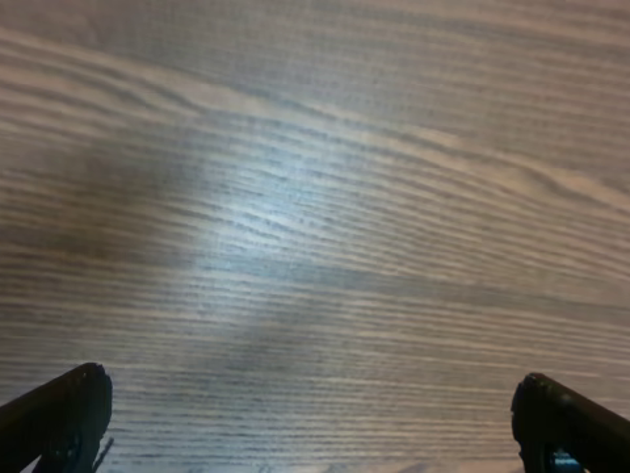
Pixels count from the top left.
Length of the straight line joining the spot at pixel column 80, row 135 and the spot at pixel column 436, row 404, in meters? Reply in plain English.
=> The straight-line distance between the spot at pixel column 80, row 135 and the spot at pixel column 436, row 404 is 0.201m.
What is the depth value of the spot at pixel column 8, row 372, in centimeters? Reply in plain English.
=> Measured from the camera, the spot at pixel column 8, row 372 is 15.5cm away.
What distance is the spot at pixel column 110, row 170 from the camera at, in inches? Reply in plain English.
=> The distance from the camera to the spot at pixel column 110, row 170 is 6.5in.
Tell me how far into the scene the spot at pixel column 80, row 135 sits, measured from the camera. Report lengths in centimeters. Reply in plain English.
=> The distance between the lens and the spot at pixel column 80, row 135 is 16.3cm.
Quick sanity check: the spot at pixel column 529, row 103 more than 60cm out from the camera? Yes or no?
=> no
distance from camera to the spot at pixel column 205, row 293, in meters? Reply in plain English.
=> The z-distance from the camera to the spot at pixel column 205, row 293 is 0.177m.
